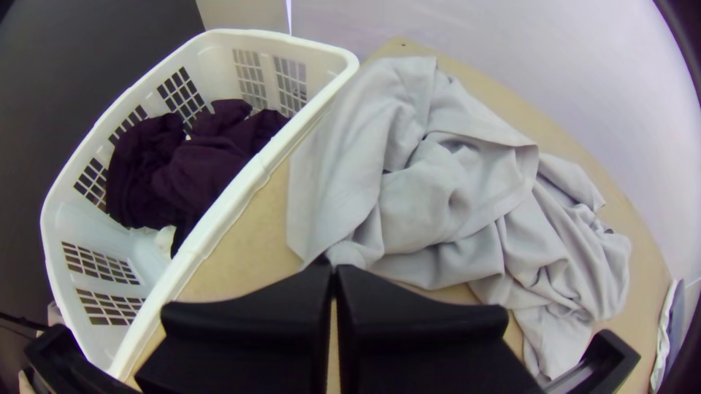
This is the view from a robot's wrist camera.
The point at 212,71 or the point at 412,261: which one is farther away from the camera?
the point at 212,71
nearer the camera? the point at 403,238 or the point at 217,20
the point at 403,238
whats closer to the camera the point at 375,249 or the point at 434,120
the point at 375,249
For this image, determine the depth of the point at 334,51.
32.4 cm
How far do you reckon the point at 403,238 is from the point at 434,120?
10.7 cm
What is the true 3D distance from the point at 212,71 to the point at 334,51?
31.9 cm
